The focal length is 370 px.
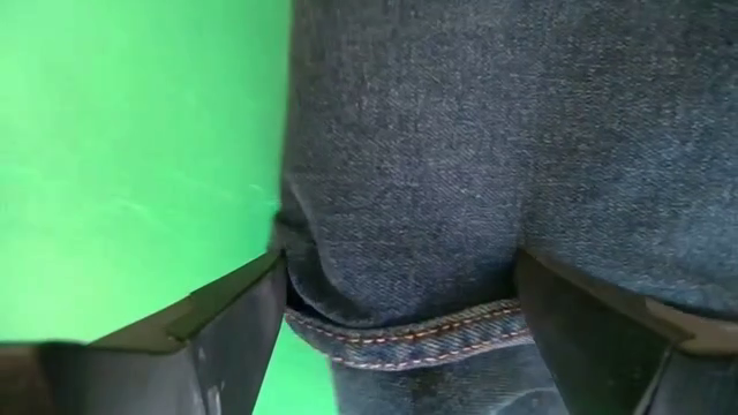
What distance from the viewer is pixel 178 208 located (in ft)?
0.452

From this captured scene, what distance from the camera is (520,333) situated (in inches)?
4.13

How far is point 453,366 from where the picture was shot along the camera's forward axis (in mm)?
112

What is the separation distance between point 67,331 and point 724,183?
0.726ft

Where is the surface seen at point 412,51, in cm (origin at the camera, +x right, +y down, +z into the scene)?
(1.1, -4.0, 9.5)

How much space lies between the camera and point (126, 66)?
135 millimetres

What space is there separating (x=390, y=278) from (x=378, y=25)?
0.219ft

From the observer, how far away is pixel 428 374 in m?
0.113

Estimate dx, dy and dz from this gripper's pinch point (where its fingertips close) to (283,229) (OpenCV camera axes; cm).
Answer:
(-3.7, -1.2, 0.7)

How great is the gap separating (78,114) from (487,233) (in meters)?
0.149

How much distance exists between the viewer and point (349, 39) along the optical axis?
0.312ft

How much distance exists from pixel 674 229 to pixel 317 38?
11.0 cm

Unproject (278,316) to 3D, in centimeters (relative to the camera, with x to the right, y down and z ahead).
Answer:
(-2.3, 2.7, 9.5)

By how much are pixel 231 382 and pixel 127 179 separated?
10.1cm

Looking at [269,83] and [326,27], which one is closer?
[326,27]

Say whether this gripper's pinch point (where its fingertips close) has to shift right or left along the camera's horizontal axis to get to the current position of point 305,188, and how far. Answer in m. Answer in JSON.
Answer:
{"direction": "left", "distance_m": 0.028}

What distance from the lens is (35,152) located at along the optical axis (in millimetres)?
136

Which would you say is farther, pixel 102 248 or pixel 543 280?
pixel 102 248

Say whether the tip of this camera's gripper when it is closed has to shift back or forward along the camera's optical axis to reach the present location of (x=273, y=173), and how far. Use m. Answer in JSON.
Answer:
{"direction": "forward", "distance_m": 0.028}

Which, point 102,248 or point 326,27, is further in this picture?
point 102,248

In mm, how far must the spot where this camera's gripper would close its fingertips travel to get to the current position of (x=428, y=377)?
34

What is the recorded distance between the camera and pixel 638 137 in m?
0.100

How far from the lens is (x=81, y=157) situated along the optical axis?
136mm

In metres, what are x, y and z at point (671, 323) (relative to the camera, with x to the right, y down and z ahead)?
(0.052, 0.019, 0.063)

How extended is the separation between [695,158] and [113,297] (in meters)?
0.195
